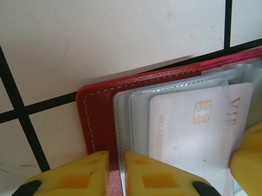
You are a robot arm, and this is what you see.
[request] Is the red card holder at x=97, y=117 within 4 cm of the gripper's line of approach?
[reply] yes
